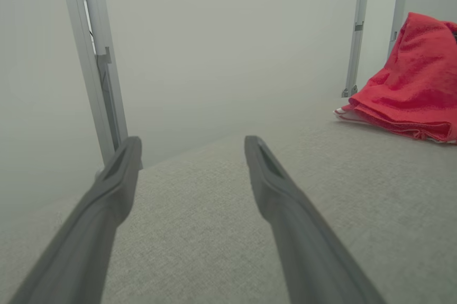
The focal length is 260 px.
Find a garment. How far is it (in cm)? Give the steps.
Position in the image: (425, 83)
Opposite edges: (419, 139), (445, 21)
Span in the image = sqrt((445 - 419)**2 + (139 - 21)**2) = 121 px
Actual span ~ 16.0 cm
Distance from the camera = focal length * actual span / span in the image = 260 * 16.0 / 121 = 34.4 cm
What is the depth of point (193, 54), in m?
0.658
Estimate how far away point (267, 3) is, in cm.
74.4
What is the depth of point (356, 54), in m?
1.050
